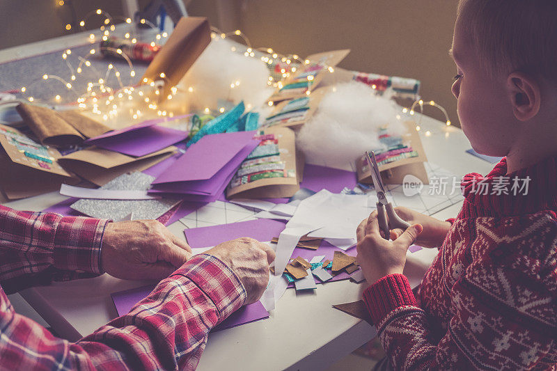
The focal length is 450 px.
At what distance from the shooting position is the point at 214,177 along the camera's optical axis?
88 centimetres

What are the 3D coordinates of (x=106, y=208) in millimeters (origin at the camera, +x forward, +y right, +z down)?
(834, -322, 43)

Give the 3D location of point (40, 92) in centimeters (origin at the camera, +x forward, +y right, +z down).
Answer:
(138, -74, -29)

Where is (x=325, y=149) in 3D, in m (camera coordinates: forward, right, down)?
(0.96, 0.10, -0.08)

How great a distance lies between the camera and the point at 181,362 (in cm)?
50

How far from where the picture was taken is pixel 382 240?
68 cm

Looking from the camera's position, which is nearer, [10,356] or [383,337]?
[10,356]

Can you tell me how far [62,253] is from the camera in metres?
0.67

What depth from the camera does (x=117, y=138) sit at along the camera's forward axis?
101 centimetres

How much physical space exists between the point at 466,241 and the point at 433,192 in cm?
33

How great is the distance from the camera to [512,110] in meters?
0.51

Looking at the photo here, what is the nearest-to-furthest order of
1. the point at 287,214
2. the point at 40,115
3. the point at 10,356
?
the point at 10,356 < the point at 287,214 < the point at 40,115

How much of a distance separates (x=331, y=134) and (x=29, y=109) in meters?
0.69

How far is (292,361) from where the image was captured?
54cm

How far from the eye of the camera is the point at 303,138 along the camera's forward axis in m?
0.97

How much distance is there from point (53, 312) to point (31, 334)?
0.73 ft

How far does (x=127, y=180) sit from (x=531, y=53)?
2.41 feet

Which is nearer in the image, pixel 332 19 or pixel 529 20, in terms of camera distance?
pixel 529 20

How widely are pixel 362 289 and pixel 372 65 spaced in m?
1.64

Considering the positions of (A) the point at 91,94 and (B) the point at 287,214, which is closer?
(B) the point at 287,214

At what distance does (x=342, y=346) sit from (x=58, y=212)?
57 centimetres

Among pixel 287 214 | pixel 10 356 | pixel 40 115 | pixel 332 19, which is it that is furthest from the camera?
pixel 332 19

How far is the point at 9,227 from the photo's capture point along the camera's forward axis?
66 cm
